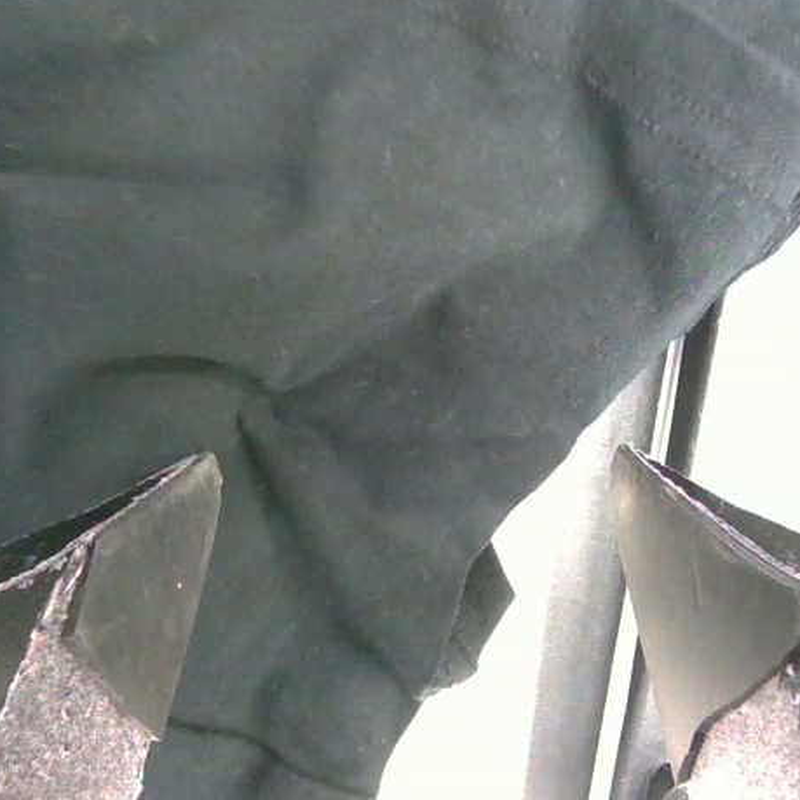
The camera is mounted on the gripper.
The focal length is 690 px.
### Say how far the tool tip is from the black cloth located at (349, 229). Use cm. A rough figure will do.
Roughly 6 cm.

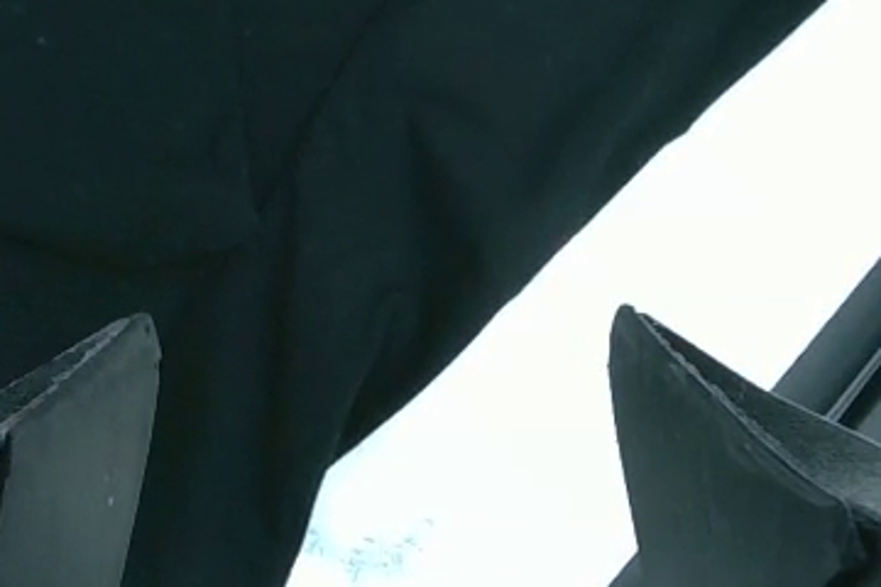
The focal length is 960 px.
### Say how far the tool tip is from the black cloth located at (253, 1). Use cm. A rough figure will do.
Roughly 21 cm.

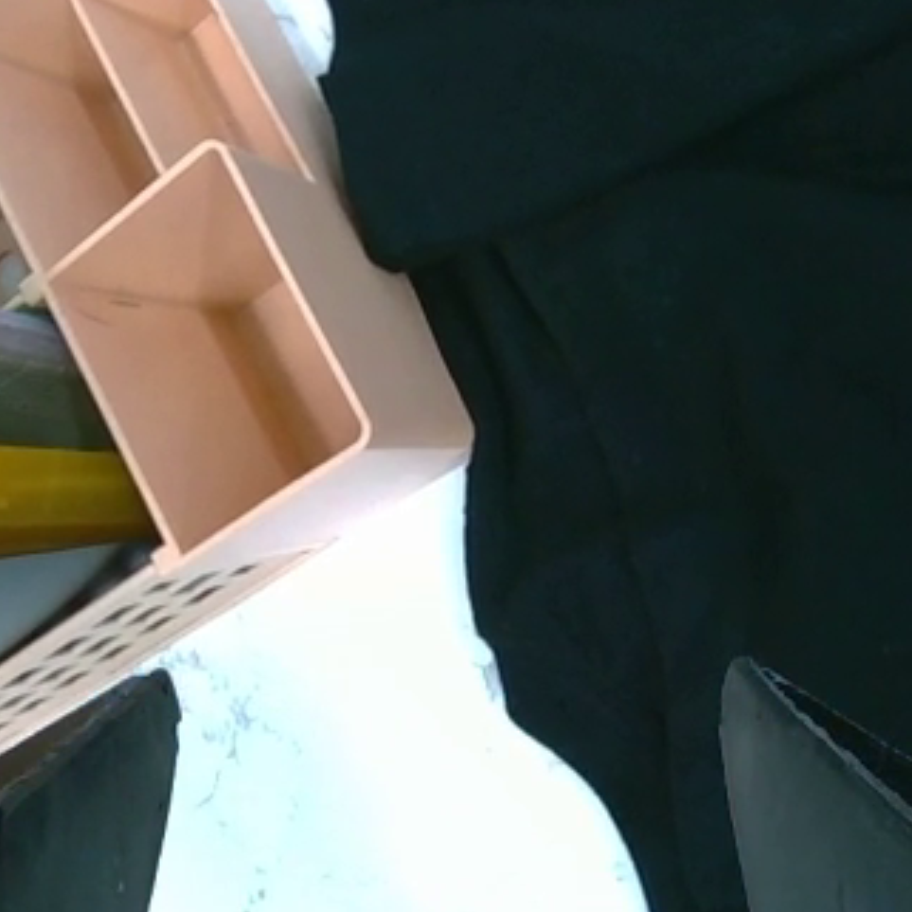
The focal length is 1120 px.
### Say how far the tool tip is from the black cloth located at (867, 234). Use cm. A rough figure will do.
Roughly 20 cm.

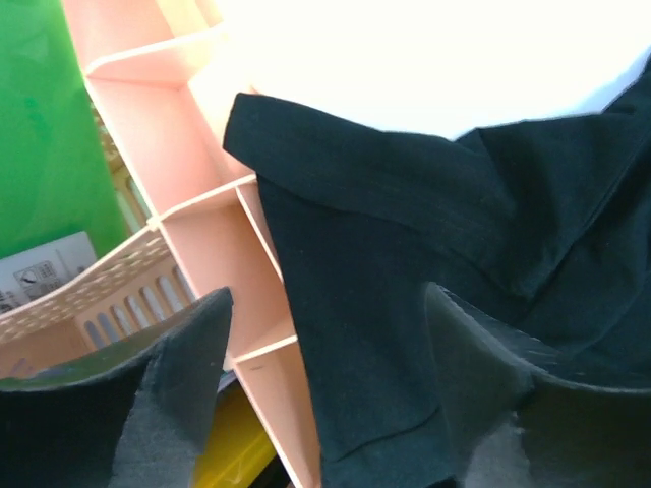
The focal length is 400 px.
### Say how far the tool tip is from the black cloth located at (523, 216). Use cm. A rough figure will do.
Roughly 11 cm.

